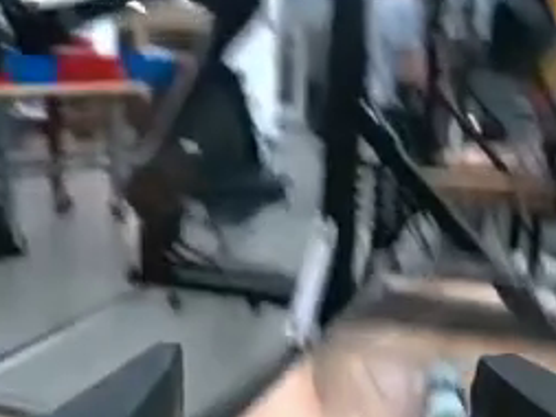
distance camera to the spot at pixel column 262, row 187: 133.2 in
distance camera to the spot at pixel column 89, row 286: 144.8 in
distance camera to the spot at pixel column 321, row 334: 29.8 in
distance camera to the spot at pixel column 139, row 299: 139.5 in
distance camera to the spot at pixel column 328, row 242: 31.4 in
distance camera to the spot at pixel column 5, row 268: 156.1 in
